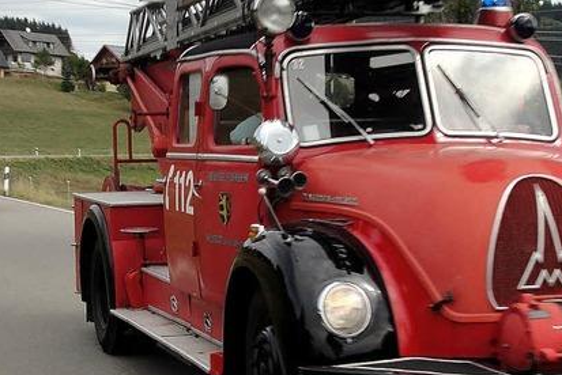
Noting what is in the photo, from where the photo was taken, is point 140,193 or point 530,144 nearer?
point 530,144

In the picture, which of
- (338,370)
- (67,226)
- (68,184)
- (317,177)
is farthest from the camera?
(68,184)

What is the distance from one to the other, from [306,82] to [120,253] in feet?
8.88

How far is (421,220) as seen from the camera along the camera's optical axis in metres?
5.00

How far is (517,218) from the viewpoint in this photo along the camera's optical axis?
4.87 metres

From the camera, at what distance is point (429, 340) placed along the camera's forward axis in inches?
190

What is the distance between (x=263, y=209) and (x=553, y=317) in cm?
181

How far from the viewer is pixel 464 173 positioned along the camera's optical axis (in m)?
5.06

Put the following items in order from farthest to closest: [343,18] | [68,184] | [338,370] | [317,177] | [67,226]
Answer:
[68,184], [67,226], [343,18], [317,177], [338,370]

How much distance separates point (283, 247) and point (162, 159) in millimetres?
2818

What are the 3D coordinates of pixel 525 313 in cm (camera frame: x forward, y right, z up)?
(462, 107, -55)

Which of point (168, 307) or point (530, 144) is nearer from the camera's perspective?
point (530, 144)

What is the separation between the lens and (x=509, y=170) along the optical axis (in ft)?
16.5

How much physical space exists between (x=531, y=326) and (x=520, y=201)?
0.64 m

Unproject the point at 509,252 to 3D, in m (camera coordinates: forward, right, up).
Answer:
(4.85, 1.05, -0.30)

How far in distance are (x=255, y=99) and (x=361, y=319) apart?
1.87m

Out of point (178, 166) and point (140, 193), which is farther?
point (140, 193)

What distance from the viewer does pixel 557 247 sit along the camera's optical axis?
16.0 ft

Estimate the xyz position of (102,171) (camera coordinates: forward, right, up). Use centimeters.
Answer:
(5888, -990, 87)

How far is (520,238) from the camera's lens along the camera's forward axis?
4.86 meters

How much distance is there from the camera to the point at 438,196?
4994mm

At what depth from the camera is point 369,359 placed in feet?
15.3

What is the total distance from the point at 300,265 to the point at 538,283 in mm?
1098
